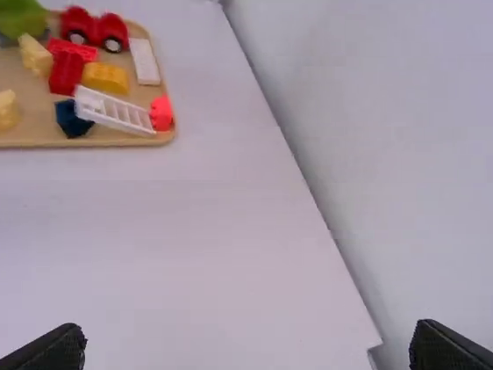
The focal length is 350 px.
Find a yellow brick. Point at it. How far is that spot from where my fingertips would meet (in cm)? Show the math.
Where the fingertips would meet: pixel (250, 341), depth ≈ 9.5 cm
Yellow brick: pixel (37, 57), depth ≈ 43.0 cm
Ahead = object depth - fingertip depth = 43.0 - 9.5 = 33.5 cm
Right of the fingertips ≈ -26.6 cm
Down from the fingertips ≈ -23.3 cm
Total distance = √(ahead² + right² + down²) = √(33.5² + (-26.6)² + (-23.3)²) = 48.7 cm
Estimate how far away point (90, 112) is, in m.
0.396
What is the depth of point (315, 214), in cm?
49.4
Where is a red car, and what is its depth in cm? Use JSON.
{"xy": [104, 31], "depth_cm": 50.6}
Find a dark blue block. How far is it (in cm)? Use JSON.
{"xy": [74, 126], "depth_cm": 40.4}
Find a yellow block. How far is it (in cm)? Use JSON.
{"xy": [101, 76], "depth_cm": 46.4}
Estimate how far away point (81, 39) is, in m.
0.500
